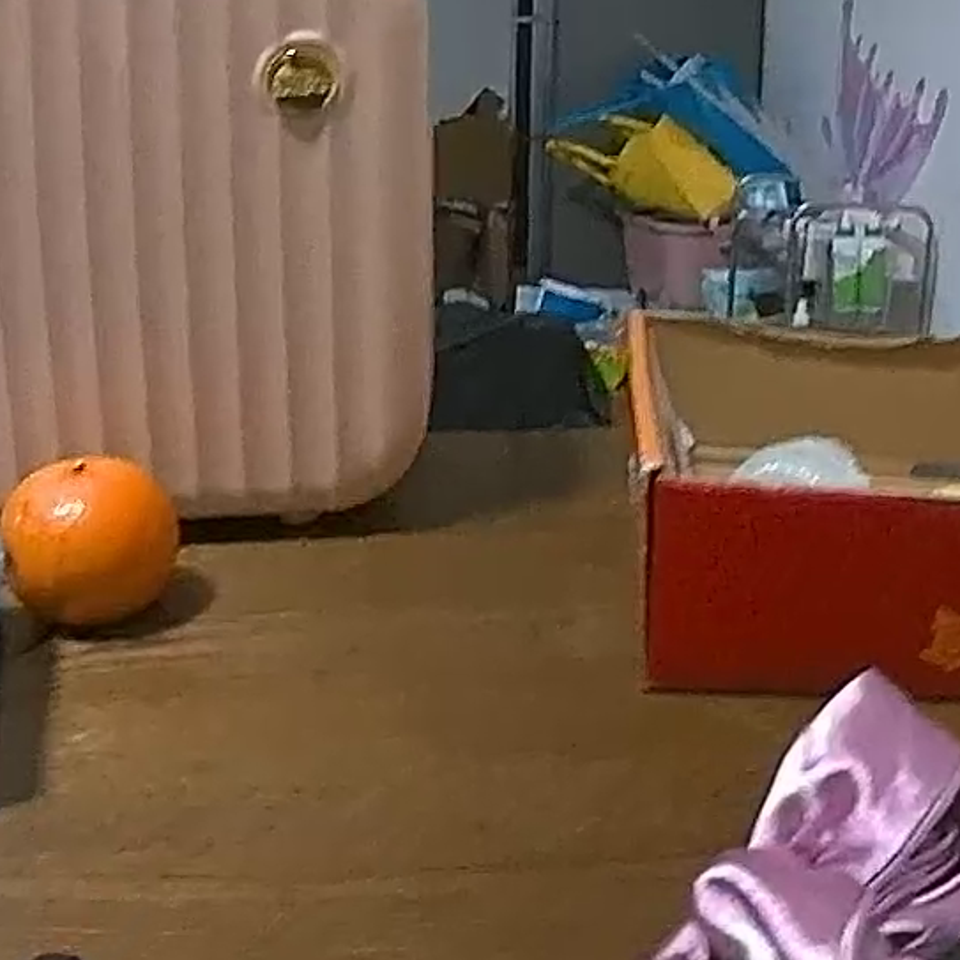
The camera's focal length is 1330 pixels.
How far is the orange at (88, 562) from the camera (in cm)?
45.1
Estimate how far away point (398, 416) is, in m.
0.496
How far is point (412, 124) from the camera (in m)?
0.451
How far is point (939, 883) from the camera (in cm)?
27.1
